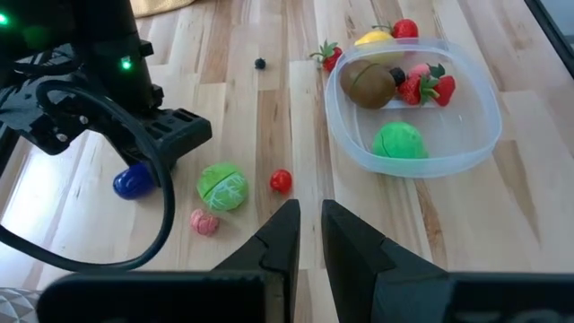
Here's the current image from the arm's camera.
Tell me how far into the scene the brown kiwi at pixel x=369, y=83 sits, measured from the camera. Tell me briefly.
Looks like 333 millimeters.
What is the distance between the camera and pixel x=291, y=254? Tell me briefly.
Roughly 66 millimeters.
How much distance separates the camera from pixel x=178, y=39? Tell me briefly.
Approximately 443 millimeters.
Is pixel x=82, y=177 less than 800 millimeters from the camera? Return a boolean.
True
From this vantage point, how far off is pixel x=548, y=124? Tell me briefly.
Approximately 334 millimeters.
How much distance separates the camera from pixel x=204, y=196? Tell me briefly.
294 millimeters or so.
